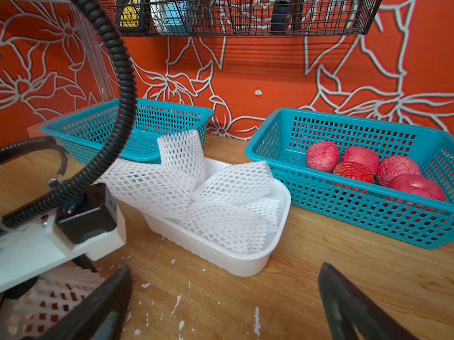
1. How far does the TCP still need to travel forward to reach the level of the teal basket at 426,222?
approx. 0.150 meters
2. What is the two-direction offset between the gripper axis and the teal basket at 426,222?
0.285 meters to the right; 0.103 meters down
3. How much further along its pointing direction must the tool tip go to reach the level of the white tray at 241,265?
approx. 0.101 meters
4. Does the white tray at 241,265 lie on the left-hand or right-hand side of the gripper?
right
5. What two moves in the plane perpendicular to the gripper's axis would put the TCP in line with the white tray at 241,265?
0.017 meters to the right; 0.125 meters down
